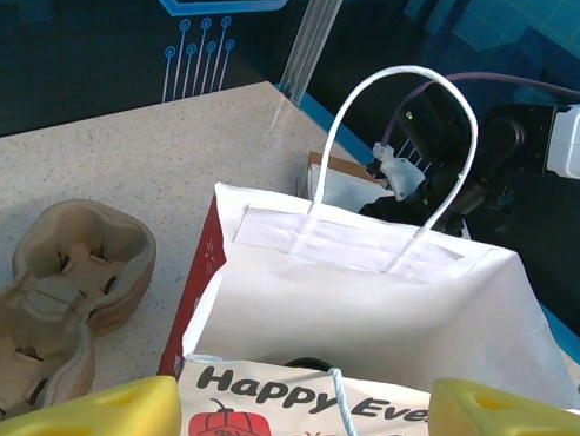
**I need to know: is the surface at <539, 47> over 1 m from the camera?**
no

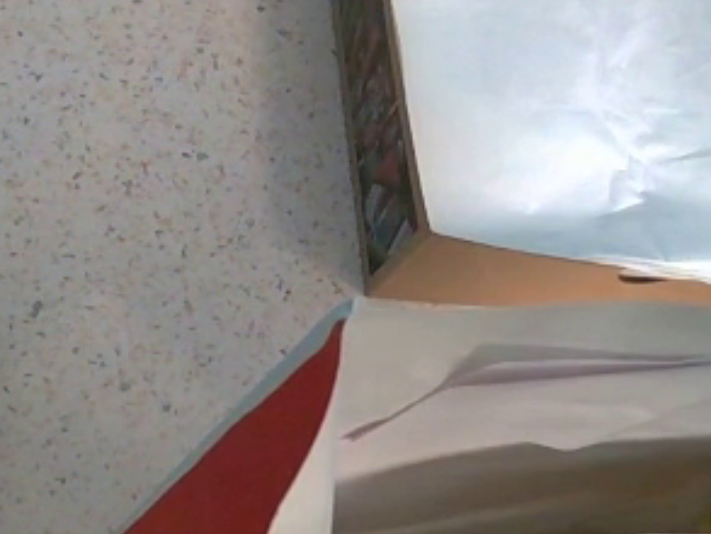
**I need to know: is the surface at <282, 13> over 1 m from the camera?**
no

